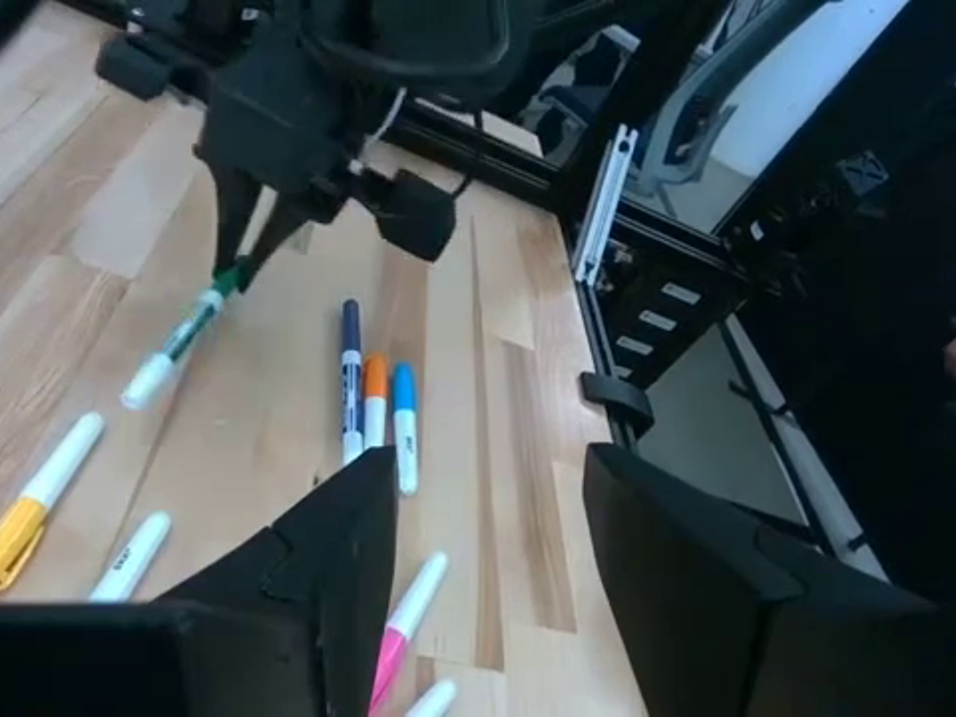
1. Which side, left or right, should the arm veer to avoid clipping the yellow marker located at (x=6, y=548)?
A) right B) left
A)
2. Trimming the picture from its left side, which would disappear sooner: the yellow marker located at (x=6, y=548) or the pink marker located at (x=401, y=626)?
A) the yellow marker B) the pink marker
A)
